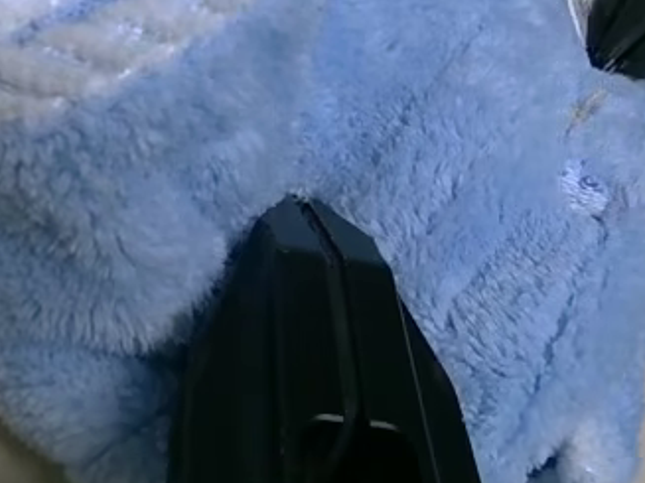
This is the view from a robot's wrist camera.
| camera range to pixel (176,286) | 10.3 centimeters |
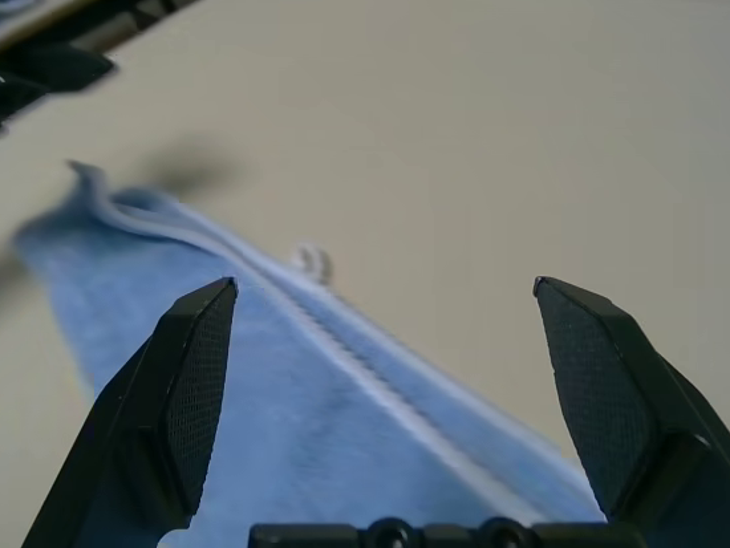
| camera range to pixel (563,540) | 6.5 centimeters |
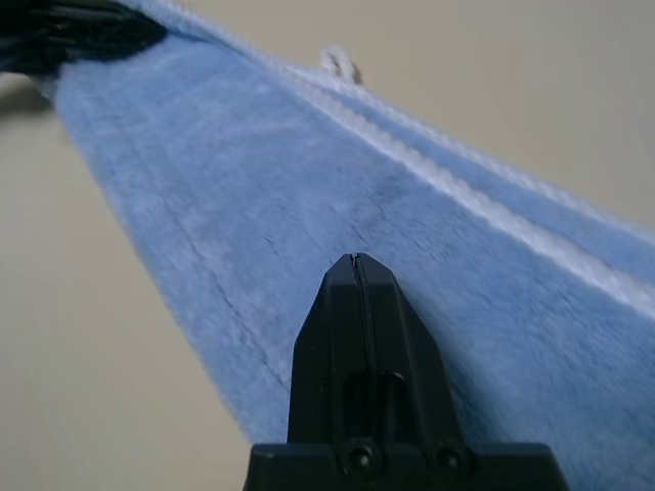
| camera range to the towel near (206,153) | 19.4 centimeters |
